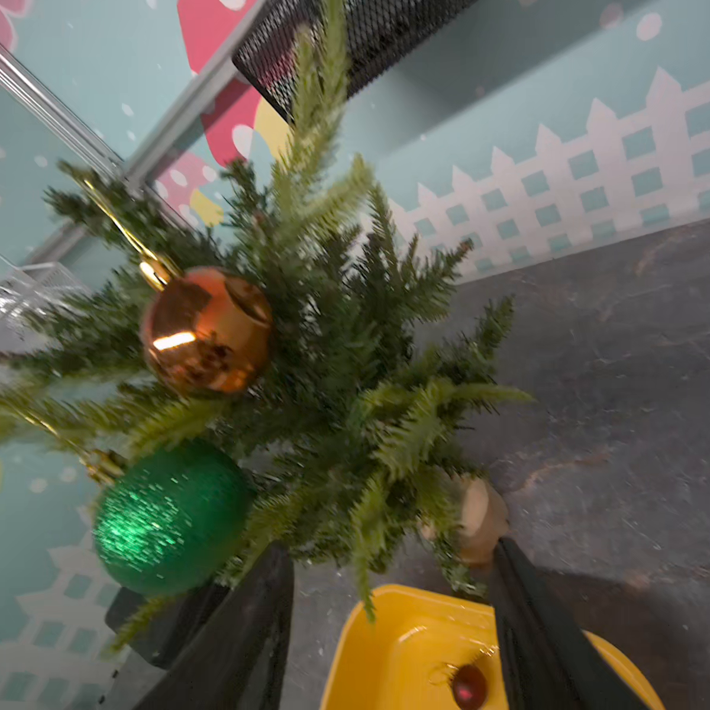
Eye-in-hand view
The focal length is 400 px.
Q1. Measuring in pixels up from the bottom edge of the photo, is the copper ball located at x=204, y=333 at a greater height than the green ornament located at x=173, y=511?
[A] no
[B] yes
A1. B

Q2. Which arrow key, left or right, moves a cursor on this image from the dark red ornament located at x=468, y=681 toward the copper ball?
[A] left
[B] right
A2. A

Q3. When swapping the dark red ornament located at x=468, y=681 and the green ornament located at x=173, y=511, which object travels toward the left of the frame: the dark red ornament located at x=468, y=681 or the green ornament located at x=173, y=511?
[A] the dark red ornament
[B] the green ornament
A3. A

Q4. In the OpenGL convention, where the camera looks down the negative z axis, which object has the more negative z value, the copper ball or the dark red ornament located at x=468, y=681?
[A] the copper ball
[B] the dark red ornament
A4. B

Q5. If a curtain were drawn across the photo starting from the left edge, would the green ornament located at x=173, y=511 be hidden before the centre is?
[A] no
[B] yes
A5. B

